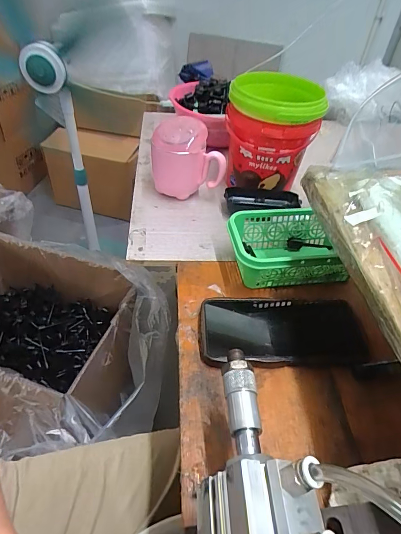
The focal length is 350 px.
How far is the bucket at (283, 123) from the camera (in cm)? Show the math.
Edge pixels: (277, 72), (277, 191)
Physical size ≈ 18.2 cm
Size in the image = 191 - 72 = 119 px
Distance = focal length · physical size / size in the image = 350 · 18.2 / 119 = 53.5 cm
